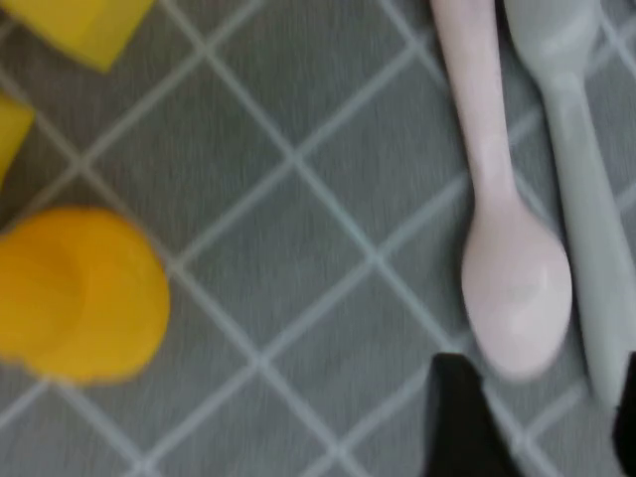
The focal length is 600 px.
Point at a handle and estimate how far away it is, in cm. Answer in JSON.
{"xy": [599, 248], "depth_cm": 20.1}
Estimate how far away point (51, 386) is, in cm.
19.7
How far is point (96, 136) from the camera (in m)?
0.183
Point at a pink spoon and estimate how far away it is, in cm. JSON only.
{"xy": [515, 268], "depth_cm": 18.5}
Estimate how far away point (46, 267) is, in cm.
15.0
